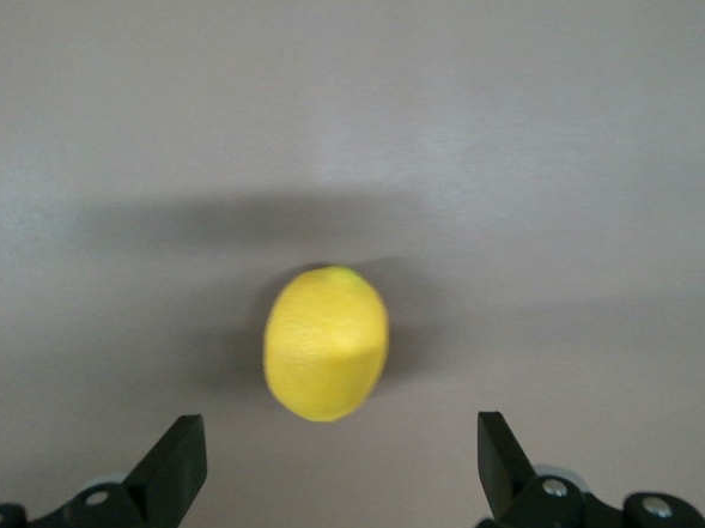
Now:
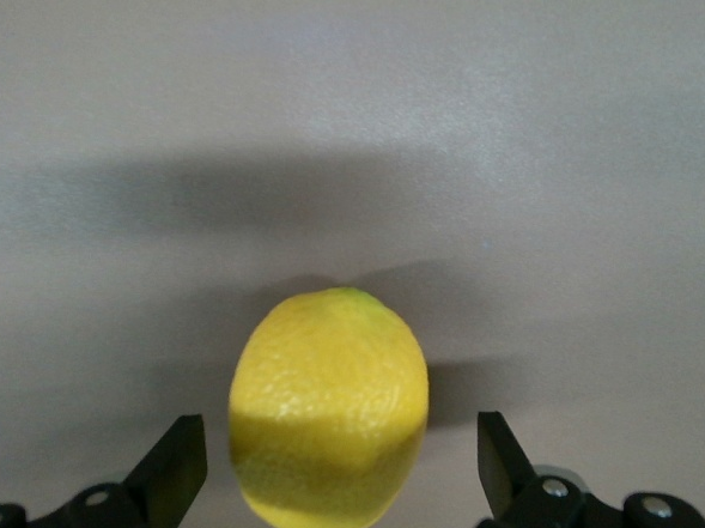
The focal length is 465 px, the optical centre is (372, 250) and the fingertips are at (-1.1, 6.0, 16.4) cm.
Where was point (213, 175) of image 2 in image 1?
[247, 205]
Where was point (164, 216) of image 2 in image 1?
[210, 231]
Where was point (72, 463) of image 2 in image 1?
[138, 404]
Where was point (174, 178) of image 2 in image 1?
[219, 207]
